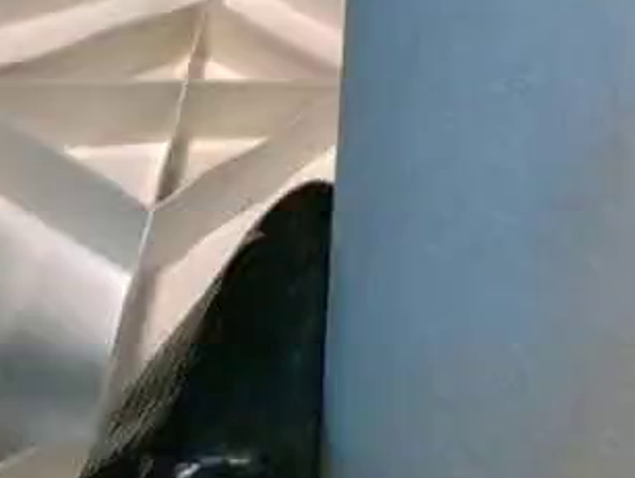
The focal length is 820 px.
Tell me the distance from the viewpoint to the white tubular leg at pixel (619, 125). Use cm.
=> 6.2 cm
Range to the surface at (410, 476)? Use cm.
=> 7.5 cm
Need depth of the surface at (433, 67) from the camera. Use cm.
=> 6.5 cm
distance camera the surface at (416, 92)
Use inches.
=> 2.6 in
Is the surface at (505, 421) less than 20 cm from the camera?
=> yes
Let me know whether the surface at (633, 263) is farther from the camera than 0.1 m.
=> no
